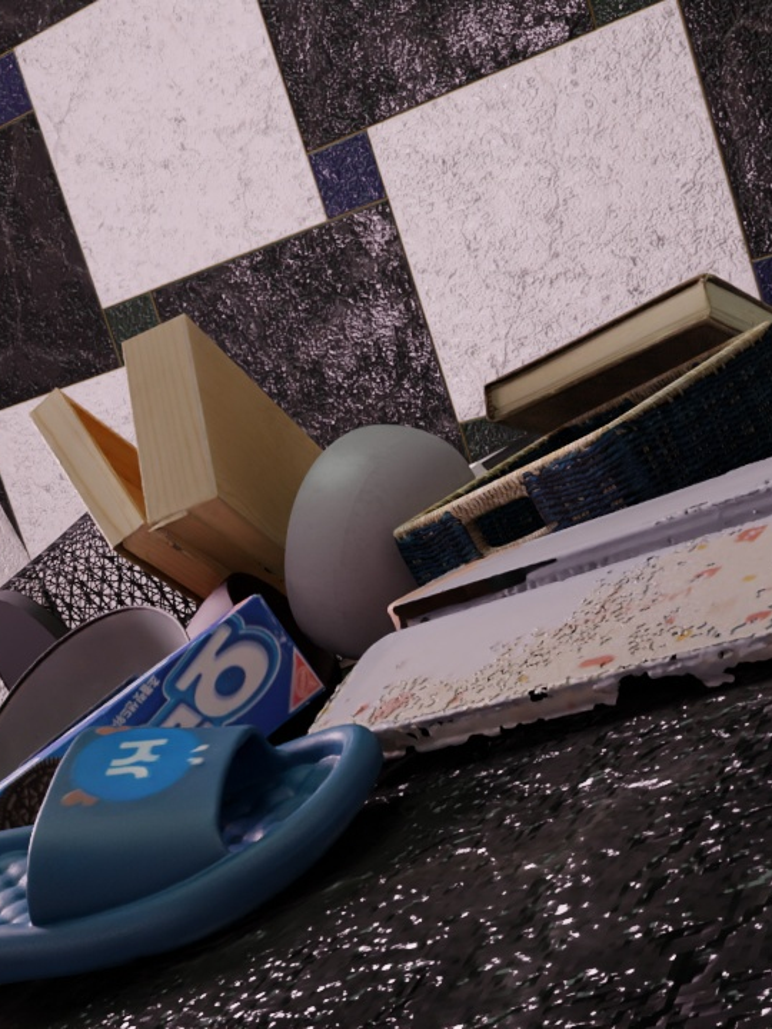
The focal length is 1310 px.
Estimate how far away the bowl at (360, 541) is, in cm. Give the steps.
Opposite edges: (423, 430), (312, 640)
Physical span ≈ 13.1 cm
Apparent span = √((423 - 312)² + (640 - 430)²) = 238 px
Depth = focal length × physical span / apparent span = 1310 × 13.1 / 238 = 72.1 cm
